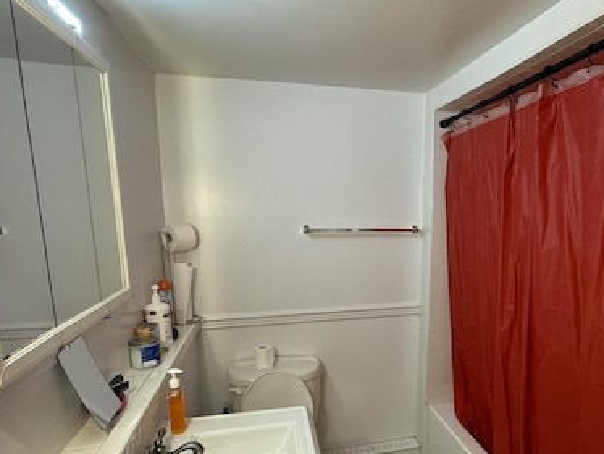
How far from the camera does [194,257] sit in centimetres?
211

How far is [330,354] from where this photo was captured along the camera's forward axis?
7.09 feet

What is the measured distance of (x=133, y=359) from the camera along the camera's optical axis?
148 cm

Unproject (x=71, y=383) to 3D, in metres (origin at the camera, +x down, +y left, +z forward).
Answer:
(0.38, 0.52, 1.00)

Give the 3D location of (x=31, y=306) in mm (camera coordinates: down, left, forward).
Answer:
(171, 521, 886)

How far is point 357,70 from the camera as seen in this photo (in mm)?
1905

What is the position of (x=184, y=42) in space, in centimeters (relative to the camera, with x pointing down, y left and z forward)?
(-66, 40, 173)

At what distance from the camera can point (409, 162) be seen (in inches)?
86.2

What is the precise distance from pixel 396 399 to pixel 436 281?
30.0 inches

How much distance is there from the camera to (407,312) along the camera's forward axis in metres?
2.19

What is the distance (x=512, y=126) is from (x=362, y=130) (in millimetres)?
805

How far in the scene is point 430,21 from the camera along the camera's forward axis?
1.42 meters

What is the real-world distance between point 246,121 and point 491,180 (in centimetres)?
119

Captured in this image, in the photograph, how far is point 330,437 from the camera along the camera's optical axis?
7.08 ft

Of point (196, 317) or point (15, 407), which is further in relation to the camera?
point (196, 317)

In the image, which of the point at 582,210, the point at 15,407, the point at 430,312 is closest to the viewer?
the point at 15,407

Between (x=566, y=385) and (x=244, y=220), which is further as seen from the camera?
(x=244, y=220)

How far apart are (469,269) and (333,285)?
73 centimetres

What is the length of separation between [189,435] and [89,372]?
1.44ft

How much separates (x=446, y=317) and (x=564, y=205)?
1.03m

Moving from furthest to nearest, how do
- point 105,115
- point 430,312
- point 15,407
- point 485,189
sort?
point 430,312, point 485,189, point 105,115, point 15,407

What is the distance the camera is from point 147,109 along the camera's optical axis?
1.95m

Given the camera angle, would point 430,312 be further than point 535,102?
Yes
